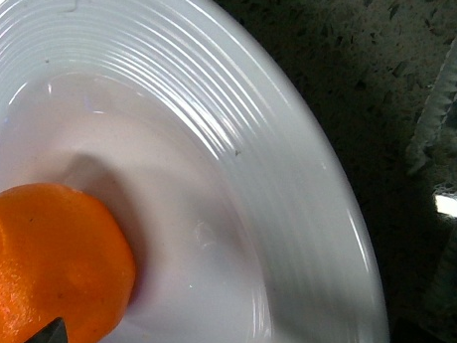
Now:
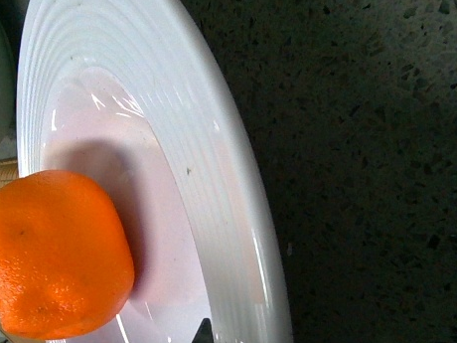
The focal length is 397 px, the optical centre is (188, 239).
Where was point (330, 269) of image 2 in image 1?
moved
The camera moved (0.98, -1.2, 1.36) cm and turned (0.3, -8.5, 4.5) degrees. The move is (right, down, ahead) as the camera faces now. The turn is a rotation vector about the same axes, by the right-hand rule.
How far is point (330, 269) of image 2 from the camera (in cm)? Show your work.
In image 1: it moved, so can't triangulate
Depth by eye: about 11.2 cm
